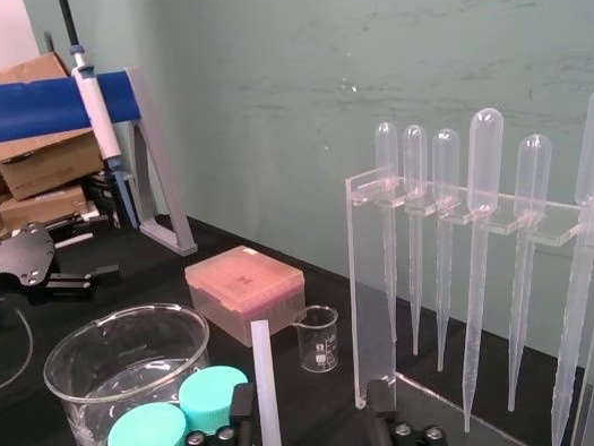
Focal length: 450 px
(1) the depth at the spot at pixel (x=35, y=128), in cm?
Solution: 55.3 cm.
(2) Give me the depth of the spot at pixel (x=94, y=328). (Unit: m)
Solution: 0.280 m.
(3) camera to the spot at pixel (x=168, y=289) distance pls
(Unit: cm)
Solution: 56.4 cm.
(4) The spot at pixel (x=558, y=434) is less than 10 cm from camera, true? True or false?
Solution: False.
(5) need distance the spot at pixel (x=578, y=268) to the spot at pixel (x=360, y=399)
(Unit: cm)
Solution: 19.8 cm.
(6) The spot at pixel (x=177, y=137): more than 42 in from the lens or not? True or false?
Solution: True.
